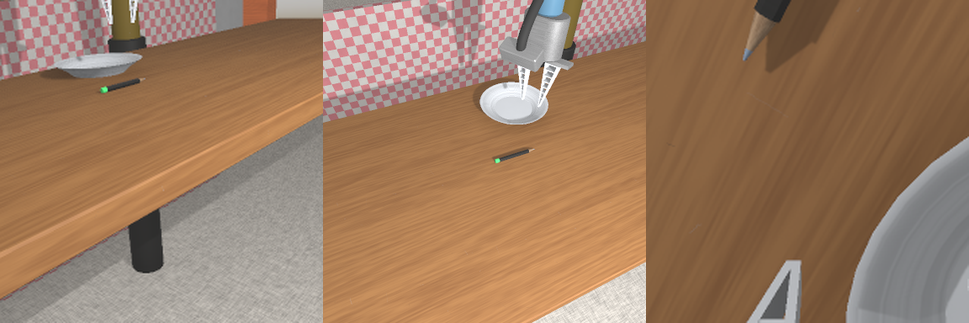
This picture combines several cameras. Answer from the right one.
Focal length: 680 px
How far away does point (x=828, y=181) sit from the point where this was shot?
21.6 centimetres

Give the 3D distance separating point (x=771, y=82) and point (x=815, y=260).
6.1 centimetres

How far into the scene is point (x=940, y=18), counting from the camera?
19.8 centimetres

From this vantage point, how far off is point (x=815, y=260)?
22.5 centimetres

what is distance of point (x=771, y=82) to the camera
20.7 centimetres

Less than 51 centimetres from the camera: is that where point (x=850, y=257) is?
yes

